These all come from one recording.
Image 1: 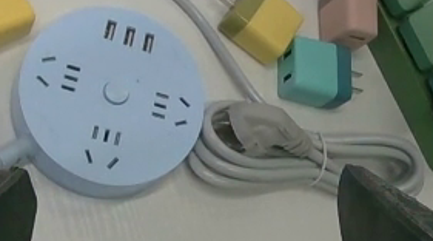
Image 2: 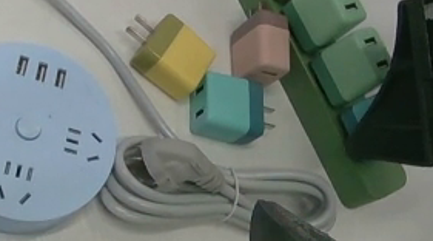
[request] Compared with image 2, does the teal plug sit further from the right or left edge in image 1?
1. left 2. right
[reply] 1
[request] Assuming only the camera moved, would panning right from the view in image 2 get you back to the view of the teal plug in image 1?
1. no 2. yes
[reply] 1
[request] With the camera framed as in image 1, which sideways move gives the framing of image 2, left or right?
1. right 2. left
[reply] 1
